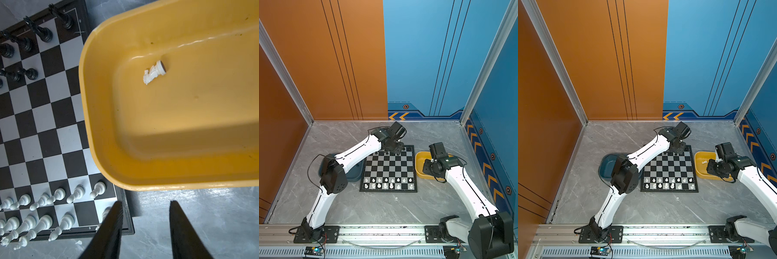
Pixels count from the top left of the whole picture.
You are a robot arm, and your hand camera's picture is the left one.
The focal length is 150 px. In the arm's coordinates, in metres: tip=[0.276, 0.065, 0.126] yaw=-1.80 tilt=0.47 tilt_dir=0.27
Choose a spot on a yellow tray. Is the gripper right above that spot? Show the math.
Yellow tray: at (100, 138)
Where the gripper would land: (159, 169)
Gap right in the picture ~ -0.066 m
Gap up in the picture ~ 0.033 m
Picture right, in the arm's axes = (cos(yaw), sin(yaw)) = (cos(-1.80), sin(-1.80)) = (-0.227, -0.974)
Picture up, in the arm's axes = (-sin(yaw), cos(yaw)) = (0.974, -0.227)
Move = gap right * picture right + gap up * picture up = -0.066 * (-0.227, -0.974) + 0.033 * (0.974, -0.227) = (0.047, 0.057) m
Target = tip + move = (0.276, 0.065) + (0.047, 0.057) = (0.323, 0.122) m
Distance to move = sqrt(0.047**2 + 0.057**2) = 0.074 m
Lined up (within 0.02 m)? 0.074 >= 0.02, so no
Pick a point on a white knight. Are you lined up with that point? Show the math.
White knight: at (154, 72)
Where the gripper would land: (159, 169)
Gap right in the picture ~ -0.011 m
Gap up in the picture ~ 0.109 m
Picture right, in the arm's axes = (cos(yaw), sin(yaw)) = (cos(-1.80), sin(-1.80)) = (-0.227, -0.974)
Picture up, in the arm's axes = (-sin(yaw), cos(yaw)) = (0.974, -0.227)
Move = gap right * picture right + gap up * picture up = -0.011 * (-0.227, -0.974) + 0.109 * (0.974, -0.227) = (0.109, -0.014) m
Target = tip + move = (0.276, 0.065) + (0.109, -0.014) = (0.385, 0.051) m
Distance to move = sqrt(0.109**2 + (-0.014)**2) = 0.110 m
Lined up (within 0.02 m)? 0.110 >= 0.02, so no
